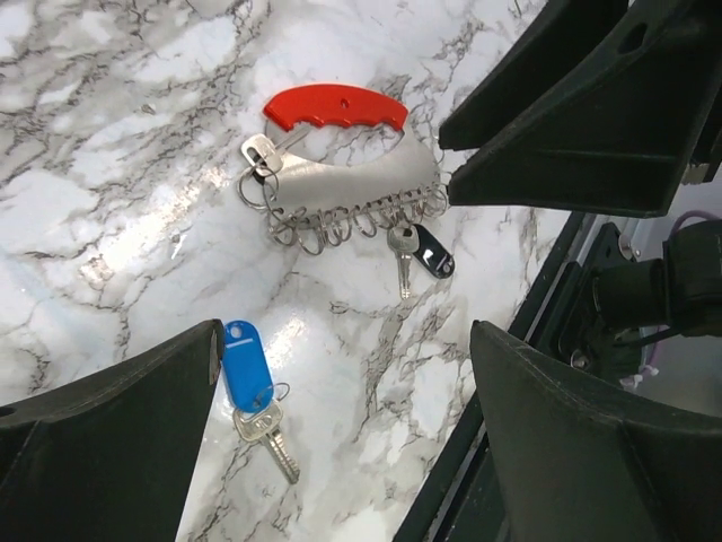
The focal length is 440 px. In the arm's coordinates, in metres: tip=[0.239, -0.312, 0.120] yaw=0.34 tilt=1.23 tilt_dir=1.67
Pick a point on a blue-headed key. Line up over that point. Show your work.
Blue-headed key: pixel (246, 372)
Where the gripper would land: (241, 357)
Offset right in the image ≈ 0.003 m
Offset up in the image ≈ -0.006 m
Image right, in the arm's axes = (cos(yaw), sin(yaw)) = (cos(0.34), sin(0.34)) = (0.943, 0.333)
Image up, in the arm's axes = (-sin(yaw), cos(yaw)) = (-0.333, 0.943)
Move = offset right × image right + offset up × image up = 0.003 × (0.943, 0.333) + (-0.006) × (-0.333, 0.943) = (0.005, -0.005) m
New position = tip + move = (0.239, -0.312) + (0.005, -0.005) = (0.244, -0.317) m
Distance to move = √(0.005² + (-0.005)²) = 0.007 m
Lined up already (within 0.02 m)? 0.007 < 0.02, so yes
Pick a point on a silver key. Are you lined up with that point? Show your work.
Silver key: pixel (402, 237)
Where the gripper would land: (241, 357)
Offset right in the image ≈ 0.108 m
Offset up in the image ≈ 0.090 m
Image right, in the arm's axes = (cos(yaw), sin(yaw)) = (cos(0.34), sin(0.34)) = (0.943, 0.333)
Image up, in the arm's axes = (-sin(yaw), cos(yaw)) = (-0.333, 0.943)
Move = offset right × image right + offset up × image up = 0.108 × (0.943, 0.333) + 0.090 × (-0.333, 0.943) = (0.072, 0.121) m
New position = tip + move = (0.239, -0.312) + (0.072, 0.121) = (0.311, -0.191) m
Distance to move = √(0.072² + 0.121²) = 0.141 m
Lined up (within 0.02 m)? 0.141 ≥ 0.02, so no
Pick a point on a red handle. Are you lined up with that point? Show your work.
Red handle: pixel (322, 104)
Where the gripper would land: (241, 357)
Offset right in the image ≈ 0.037 m
Offset up in the image ≈ 0.165 m
Image right, in the arm's axes = (cos(yaw), sin(yaw)) = (cos(0.34), sin(0.34)) = (0.943, 0.333)
Image up, in the arm's axes = (-sin(yaw), cos(yaw)) = (-0.333, 0.943)
Move = offset right × image right + offset up × image up = 0.037 × (0.943, 0.333) + 0.165 × (-0.333, 0.943) = (-0.020, 0.168) m
New position = tip + move = (0.239, -0.312) + (-0.020, 0.168) = (0.219, -0.144) m
Distance to move = √((-0.020)² + 0.168²) = 0.169 m
Lined up (within 0.02 m)? 0.169 ≥ 0.02, so no
